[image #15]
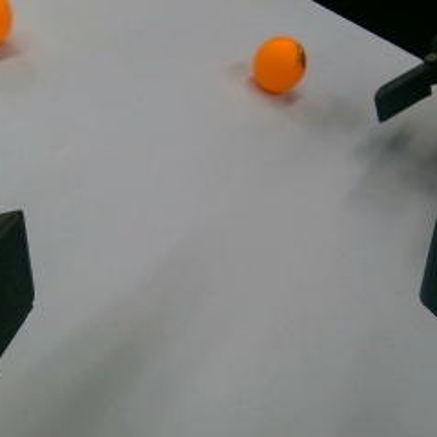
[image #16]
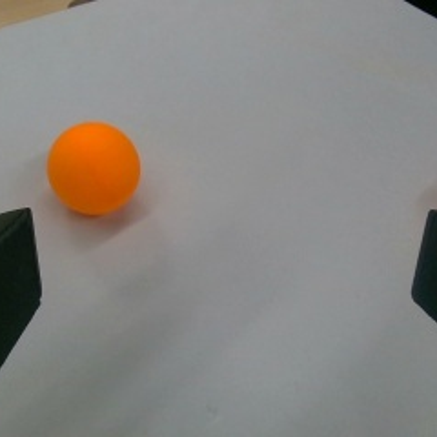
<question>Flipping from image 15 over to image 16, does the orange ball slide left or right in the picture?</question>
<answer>Left.</answer>
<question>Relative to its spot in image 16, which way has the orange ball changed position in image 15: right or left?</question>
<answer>Right.</answer>
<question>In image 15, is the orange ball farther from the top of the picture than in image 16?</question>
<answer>No.</answer>
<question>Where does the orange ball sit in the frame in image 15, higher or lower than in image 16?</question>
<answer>Higher.</answer>
